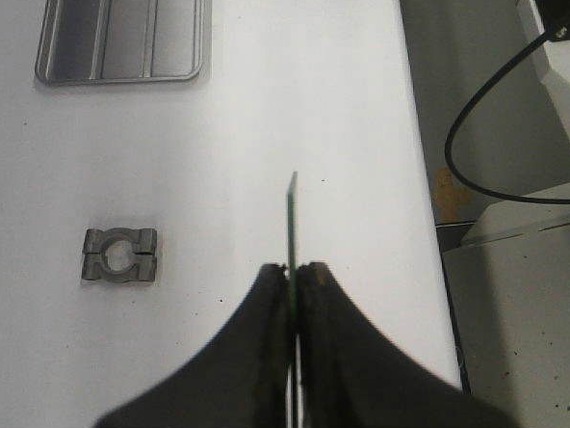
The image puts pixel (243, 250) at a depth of 36.6 cm.
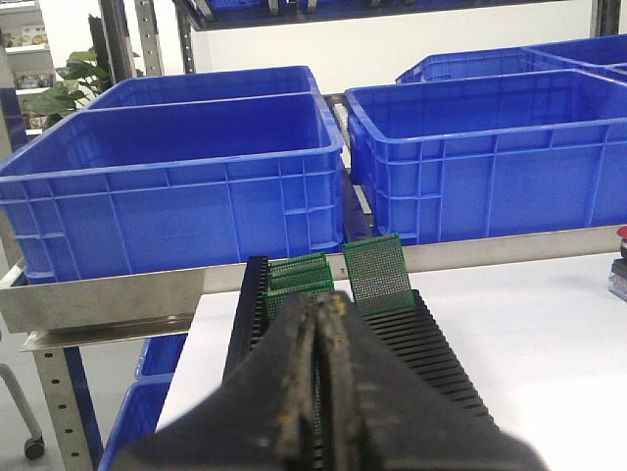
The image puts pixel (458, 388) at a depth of 36.3 cm.
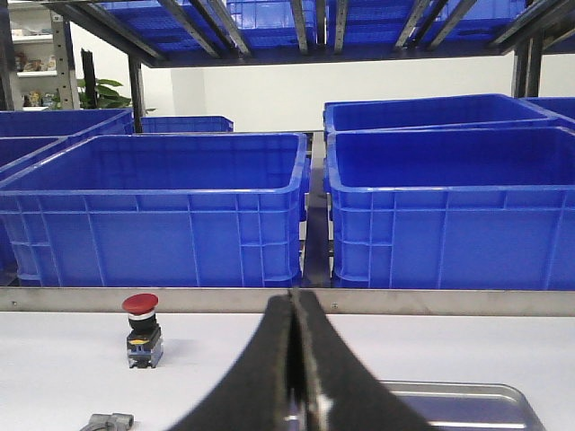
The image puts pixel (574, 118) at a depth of 107.0 cm.
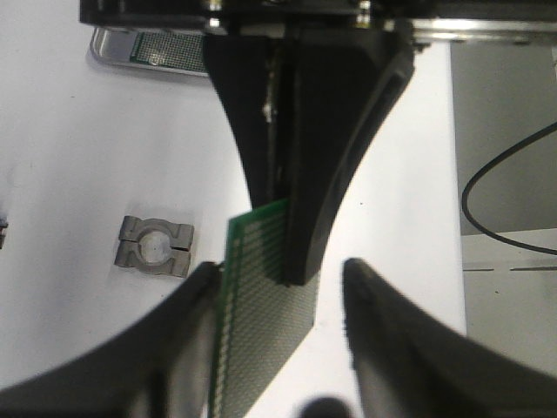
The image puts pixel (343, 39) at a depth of 9.5 cm.
